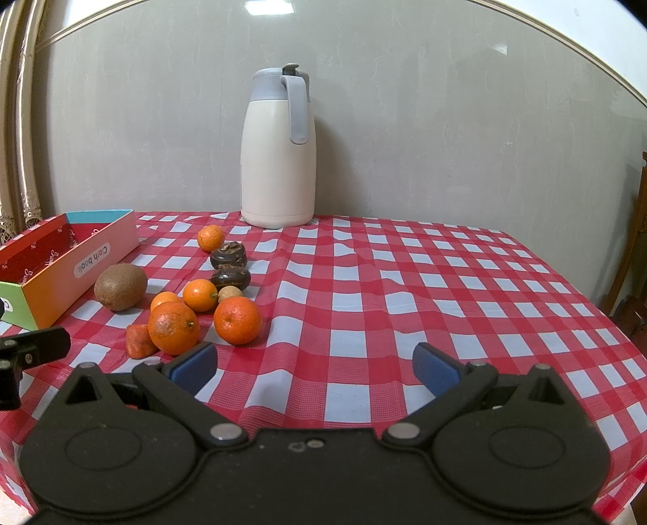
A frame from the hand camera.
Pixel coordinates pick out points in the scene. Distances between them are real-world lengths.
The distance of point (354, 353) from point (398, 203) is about forty-four centimetres.
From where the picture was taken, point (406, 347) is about twenty-four centimetres away.
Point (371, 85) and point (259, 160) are twenty-seven centimetres apart.
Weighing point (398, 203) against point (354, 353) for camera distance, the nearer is point (354, 353).
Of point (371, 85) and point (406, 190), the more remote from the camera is point (406, 190).
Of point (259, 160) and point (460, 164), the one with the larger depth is point (460, 164).
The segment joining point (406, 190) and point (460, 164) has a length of thirteen centimetres.
